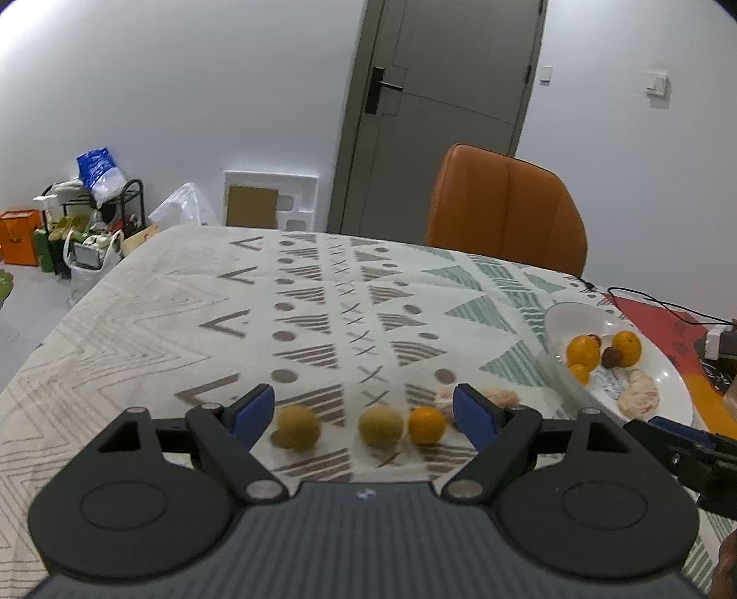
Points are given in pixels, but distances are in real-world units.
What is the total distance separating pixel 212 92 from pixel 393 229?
3.741 feet

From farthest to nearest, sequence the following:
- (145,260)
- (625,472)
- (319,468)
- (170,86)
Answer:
(170,86) → (145,260) → (319,468) → (625,472)

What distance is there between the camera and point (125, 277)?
30.3cm

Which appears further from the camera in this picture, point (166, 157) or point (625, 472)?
point (166, 157)

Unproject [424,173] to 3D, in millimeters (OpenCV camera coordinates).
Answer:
(290, -656, 1578)

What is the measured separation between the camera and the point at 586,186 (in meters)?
1.071

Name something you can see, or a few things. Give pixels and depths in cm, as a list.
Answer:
- tablecloth [184, 322]: 26.4 cm

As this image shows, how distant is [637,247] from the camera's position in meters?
0.841

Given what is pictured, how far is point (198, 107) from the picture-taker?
4.167 feet

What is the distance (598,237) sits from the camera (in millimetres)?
1029

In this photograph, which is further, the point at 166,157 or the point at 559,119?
the point at 166,157

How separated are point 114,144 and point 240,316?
1.754 meters

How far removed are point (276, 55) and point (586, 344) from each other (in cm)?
160.6

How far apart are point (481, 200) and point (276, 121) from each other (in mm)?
1129

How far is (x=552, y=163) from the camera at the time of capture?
1.267 meters

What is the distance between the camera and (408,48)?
123.0cm

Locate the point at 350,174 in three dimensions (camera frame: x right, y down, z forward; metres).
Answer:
(-0.074, -0.633, 1.553)

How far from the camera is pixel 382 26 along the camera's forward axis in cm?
116.1
